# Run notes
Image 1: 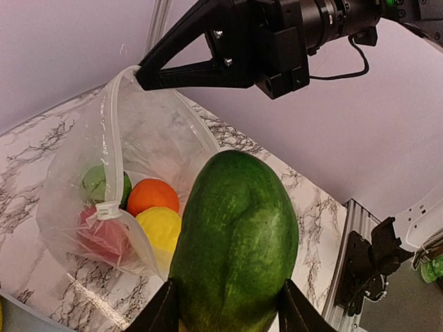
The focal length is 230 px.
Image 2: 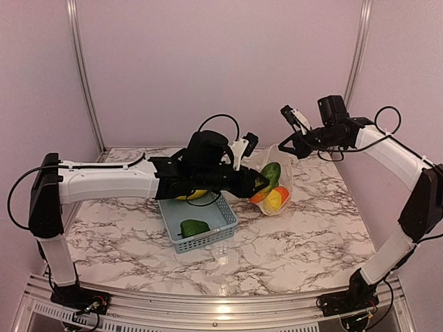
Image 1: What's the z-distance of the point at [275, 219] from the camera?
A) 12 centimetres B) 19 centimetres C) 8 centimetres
C)
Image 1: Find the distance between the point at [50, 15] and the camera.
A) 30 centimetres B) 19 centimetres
A)
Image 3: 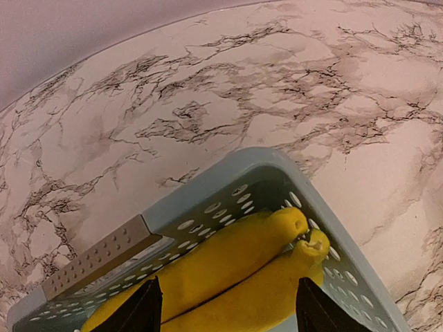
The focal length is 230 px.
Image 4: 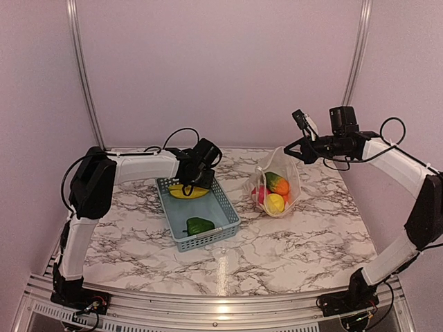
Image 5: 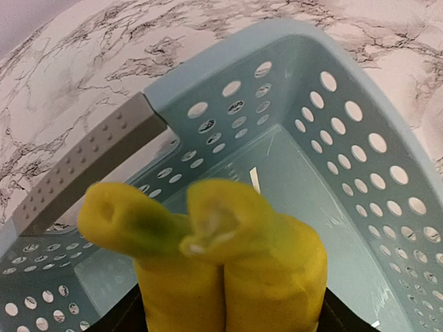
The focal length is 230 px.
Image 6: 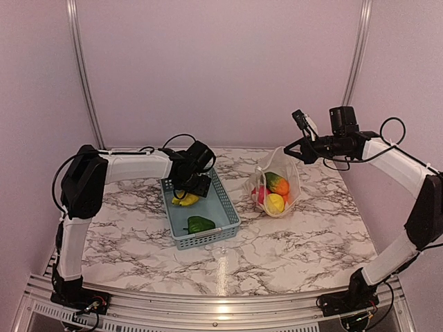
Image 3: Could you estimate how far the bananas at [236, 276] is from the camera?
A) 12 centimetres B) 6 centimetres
A)
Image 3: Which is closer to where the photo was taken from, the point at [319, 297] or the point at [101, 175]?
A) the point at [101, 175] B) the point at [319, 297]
B)
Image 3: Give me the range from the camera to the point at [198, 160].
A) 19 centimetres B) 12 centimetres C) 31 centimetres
A)
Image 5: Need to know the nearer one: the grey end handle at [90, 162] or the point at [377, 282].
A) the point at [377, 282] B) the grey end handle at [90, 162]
B)
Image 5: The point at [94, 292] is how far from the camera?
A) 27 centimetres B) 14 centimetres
B)
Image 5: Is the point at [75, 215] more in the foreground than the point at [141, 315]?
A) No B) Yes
A)
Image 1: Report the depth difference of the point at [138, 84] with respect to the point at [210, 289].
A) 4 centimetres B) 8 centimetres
B)
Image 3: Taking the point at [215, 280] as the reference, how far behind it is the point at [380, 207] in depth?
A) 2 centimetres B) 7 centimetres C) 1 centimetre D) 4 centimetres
D)
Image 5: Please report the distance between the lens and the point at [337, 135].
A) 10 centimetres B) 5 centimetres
A)
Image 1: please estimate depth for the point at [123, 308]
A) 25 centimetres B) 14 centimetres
A)
